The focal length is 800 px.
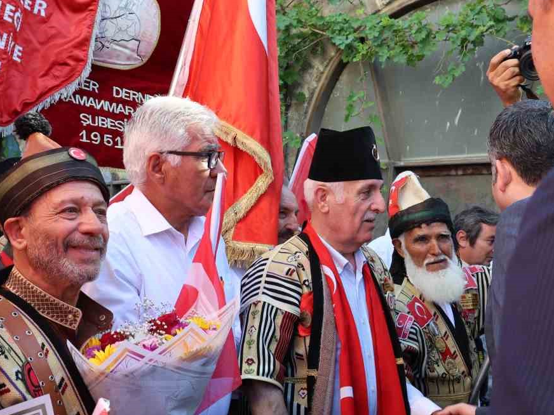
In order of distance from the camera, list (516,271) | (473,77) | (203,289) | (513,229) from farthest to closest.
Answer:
(473,77) > (203,289) > (513,229) > (516,271)

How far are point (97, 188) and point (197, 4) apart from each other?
2114 millimetres

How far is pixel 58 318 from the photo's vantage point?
2.45m

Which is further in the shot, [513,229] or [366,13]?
[366,13]

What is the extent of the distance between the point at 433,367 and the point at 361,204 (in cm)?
87

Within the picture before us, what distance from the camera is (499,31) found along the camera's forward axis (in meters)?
6.57

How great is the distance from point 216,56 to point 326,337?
190 cm

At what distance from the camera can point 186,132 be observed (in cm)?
352

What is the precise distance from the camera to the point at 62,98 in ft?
13.6

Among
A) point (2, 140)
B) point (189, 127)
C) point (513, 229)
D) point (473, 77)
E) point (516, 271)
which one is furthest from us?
point (473, 77)

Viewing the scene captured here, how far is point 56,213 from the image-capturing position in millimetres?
2537

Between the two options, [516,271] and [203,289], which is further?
[203,289]

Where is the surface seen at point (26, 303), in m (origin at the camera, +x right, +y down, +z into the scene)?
(-0.75, 0.29, 2.39)

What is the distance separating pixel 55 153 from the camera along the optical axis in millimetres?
2625

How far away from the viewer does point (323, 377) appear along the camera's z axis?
3.17 metres

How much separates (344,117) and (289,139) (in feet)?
2.11

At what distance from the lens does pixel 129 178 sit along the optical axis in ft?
12.2

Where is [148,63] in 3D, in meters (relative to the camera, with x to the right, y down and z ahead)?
(-0.79, -0.89, 4.90)

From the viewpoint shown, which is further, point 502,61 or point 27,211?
point 502,61

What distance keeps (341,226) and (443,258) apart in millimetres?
1048

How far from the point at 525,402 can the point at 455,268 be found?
3445 millimetres

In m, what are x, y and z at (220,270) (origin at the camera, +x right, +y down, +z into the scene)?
(-0.26, 0.29, 3.74)

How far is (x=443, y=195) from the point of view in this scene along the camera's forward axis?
7.62 m
